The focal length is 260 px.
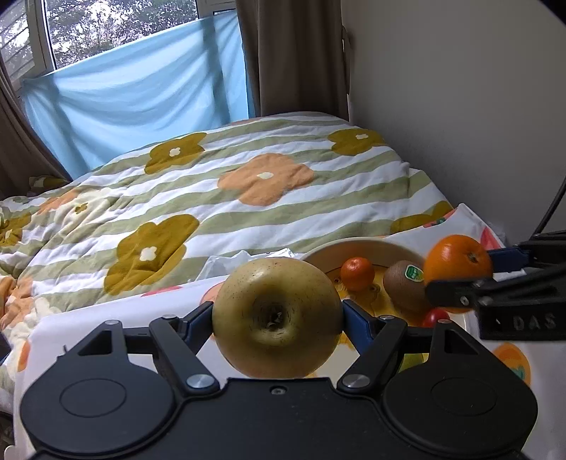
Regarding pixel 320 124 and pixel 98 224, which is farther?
pixel 320 124

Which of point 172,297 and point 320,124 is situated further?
point 320,124

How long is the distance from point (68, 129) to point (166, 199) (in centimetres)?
103.7

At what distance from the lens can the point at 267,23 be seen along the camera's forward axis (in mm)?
918

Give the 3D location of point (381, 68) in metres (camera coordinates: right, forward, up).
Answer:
(0.452, 0.901, 0.779)

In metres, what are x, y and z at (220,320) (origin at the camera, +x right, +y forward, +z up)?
(-0.027, 0.118, -0.035)

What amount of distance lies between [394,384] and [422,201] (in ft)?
2.29

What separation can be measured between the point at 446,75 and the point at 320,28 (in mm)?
737

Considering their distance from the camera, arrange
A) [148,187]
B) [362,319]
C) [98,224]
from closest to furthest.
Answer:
[362,319] < [98,224] < [148,187]

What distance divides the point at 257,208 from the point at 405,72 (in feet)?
2.65

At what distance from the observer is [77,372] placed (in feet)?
0.17

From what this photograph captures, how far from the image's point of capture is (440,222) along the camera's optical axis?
351 millimetres

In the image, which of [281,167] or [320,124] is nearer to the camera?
[281,167]

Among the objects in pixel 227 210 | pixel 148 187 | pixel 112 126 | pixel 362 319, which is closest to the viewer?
pixel 362 319

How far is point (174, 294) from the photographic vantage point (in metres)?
0.31

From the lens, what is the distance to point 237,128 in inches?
41.88

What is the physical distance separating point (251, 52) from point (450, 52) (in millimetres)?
952

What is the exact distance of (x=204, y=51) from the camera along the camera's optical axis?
1084 mm

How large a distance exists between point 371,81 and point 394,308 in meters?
1.16

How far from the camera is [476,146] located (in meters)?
0.63

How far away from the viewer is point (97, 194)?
86.6 centimetres

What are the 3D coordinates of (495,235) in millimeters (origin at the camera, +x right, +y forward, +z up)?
(305, 278, 14)

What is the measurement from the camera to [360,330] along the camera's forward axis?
10.6 centimetres
